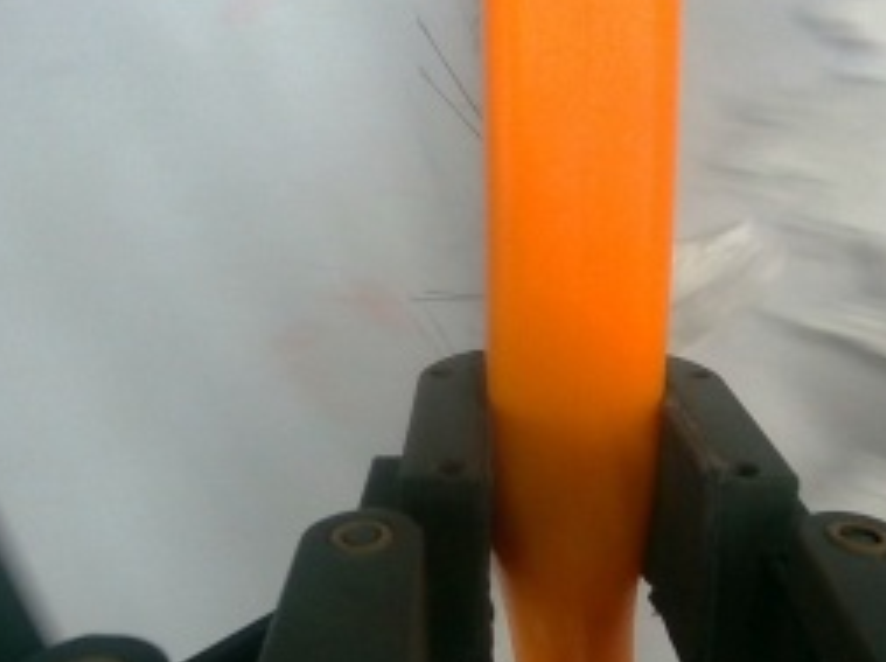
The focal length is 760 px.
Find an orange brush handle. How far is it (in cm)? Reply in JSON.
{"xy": [583, 8], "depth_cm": 7.9}
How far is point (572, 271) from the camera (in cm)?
8.5
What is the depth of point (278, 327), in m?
0.169
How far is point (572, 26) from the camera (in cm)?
7.9
